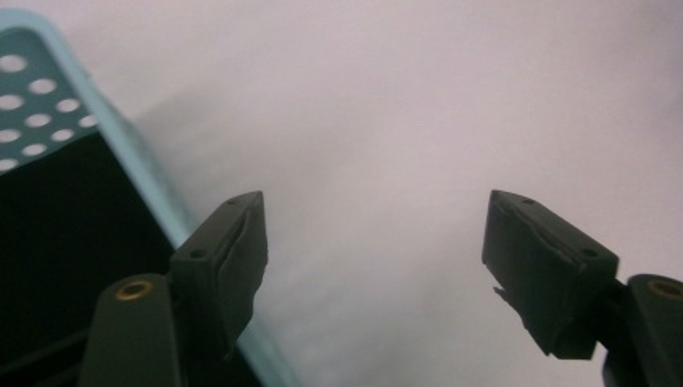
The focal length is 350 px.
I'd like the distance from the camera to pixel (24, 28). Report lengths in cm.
13.3cm
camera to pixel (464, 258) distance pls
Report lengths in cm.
21.2cm
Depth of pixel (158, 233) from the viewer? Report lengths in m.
0.195m
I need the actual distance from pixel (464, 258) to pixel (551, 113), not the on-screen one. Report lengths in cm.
12.5cm
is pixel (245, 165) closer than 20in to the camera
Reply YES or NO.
YES
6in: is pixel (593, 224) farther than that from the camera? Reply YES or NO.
YES
